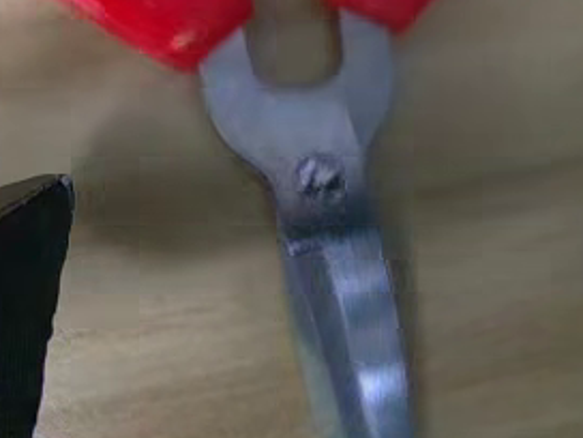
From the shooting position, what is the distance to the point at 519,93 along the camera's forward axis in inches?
4.99

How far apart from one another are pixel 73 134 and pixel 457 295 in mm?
60

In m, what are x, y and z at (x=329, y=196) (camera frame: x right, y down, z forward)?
(0.005, -0.003, 0.117)

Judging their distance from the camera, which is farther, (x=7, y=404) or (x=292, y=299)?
(x=292, y=299)

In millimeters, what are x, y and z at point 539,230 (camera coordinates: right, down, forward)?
(37, 2, 130)

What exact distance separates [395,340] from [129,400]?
0.04 meters

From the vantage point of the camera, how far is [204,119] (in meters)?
0.11

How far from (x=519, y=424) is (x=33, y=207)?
0.08 meters

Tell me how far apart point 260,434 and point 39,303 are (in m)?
0.04

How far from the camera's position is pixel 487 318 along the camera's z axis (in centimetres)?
12.9

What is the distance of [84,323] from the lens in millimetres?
112

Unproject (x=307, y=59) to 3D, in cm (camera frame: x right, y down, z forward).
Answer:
(0.2, -2.2, 11.6)

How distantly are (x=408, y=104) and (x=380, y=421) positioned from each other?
4.5cm

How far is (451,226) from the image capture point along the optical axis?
125mm

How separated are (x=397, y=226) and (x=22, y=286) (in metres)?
0.06

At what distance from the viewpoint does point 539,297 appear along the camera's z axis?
131mm

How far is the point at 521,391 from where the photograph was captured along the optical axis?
0.13 meters

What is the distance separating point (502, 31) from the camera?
0.411 feet

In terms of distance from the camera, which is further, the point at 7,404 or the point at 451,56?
the point at 451,56

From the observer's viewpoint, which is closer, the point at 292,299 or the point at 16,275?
the point at 16,275

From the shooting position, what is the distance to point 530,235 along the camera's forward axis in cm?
12.9
